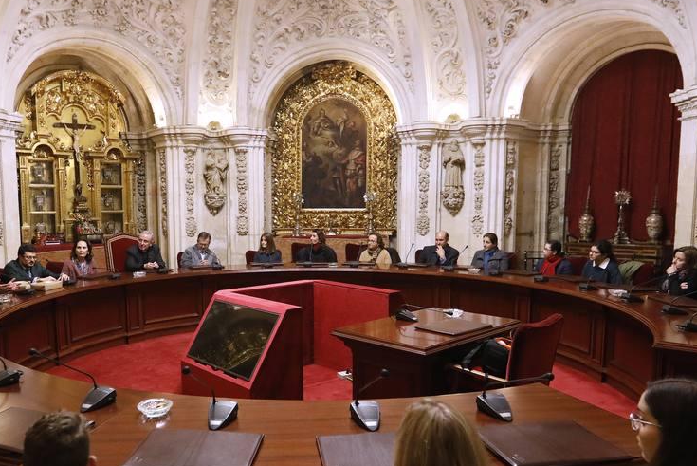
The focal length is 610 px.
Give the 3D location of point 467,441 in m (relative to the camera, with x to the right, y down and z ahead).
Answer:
(0.27, 0.49, 1.47)

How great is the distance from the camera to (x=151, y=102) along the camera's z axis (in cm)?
1092

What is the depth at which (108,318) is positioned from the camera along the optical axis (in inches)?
266

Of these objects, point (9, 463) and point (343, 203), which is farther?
point (343, 203)

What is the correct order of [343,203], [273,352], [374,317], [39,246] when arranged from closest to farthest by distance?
[273,352] < [374,317] < [39,246] < [343,203]

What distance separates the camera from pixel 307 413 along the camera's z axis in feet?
8.65

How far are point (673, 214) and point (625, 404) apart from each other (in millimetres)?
5575

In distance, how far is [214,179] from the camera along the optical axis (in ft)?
36.4

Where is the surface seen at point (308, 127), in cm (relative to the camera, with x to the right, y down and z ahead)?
(-83, -203, 1206)

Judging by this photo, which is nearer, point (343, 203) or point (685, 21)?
point (685, 21)

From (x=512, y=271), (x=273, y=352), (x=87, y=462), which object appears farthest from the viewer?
(x=512, y=271)

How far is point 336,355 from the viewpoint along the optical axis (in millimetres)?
6080

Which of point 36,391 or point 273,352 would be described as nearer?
point 36,391

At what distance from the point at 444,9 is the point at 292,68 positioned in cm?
283

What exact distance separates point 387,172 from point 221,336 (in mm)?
7923

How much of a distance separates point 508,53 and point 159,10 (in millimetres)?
5784

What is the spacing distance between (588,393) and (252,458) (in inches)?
171

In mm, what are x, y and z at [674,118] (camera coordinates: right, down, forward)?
(4815, -1691, 10030)

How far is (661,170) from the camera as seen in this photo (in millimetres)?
10136

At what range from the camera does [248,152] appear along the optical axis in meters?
11.2

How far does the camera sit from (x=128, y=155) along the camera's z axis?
11393 mm

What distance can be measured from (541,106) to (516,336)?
25.7 ft

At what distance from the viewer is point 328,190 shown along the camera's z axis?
1214cm
